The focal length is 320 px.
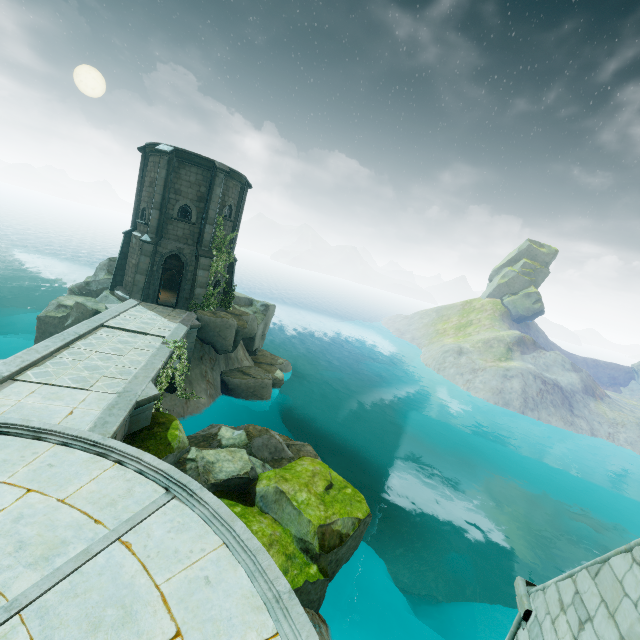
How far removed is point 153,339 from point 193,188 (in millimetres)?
10668

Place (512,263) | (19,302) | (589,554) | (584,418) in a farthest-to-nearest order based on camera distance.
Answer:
(512,263) > (19,302) > (584,418) > (589,554)

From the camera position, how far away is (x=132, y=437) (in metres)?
9.77

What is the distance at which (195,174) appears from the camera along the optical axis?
20266mm

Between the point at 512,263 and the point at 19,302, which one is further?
the point at 512,263

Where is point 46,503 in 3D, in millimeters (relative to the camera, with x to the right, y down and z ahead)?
(-5058, 3394, 5918)

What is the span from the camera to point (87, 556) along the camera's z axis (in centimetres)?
520

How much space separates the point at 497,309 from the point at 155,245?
5998cm

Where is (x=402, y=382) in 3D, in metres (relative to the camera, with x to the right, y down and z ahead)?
(11.87, 8.99, 46.03)

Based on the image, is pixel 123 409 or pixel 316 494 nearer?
pixel 123 409

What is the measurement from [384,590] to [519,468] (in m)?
24.7

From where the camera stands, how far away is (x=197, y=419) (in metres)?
18.9

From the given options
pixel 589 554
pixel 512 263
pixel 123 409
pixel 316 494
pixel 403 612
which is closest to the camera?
pixel 123 409

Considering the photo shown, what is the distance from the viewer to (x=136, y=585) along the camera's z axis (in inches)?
197

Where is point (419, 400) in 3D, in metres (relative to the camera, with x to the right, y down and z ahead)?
(12.73, 10.30, 40.94)

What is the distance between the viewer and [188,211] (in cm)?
2592

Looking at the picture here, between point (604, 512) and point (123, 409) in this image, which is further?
point (604, 512)

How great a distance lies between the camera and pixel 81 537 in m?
5.50

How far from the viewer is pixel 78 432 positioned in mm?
7633

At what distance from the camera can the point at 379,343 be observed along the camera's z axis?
63.6 meters

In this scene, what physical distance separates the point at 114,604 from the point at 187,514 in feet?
6.01

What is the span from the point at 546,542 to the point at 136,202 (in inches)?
1546

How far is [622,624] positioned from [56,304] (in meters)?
26.1
